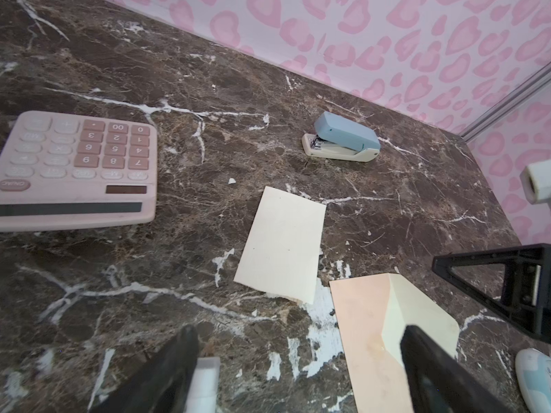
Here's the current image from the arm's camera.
Query: Starting your eye at the blue-grey stapler in the image and moving it to the pink calculator, does your gaze move right or left?
Result: Left.
Query: If the pink calculator were slid sideways to the farther side edge of the photo, which edge would it reach, right or left?
Result: Right.
Query: To bring the camera into contact with one of the blue-grey stapler or the pink calculator, which needs more travel?
Result: The blue-grey stapler.
